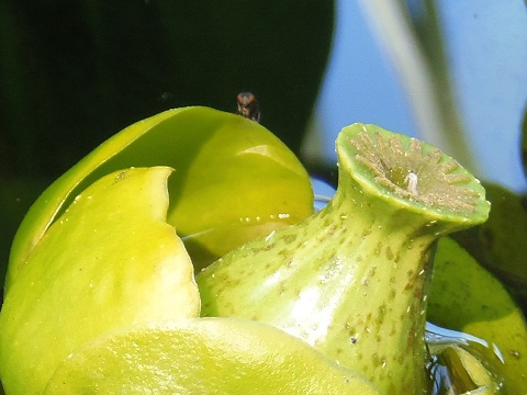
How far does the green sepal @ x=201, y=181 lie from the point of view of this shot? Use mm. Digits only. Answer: 98
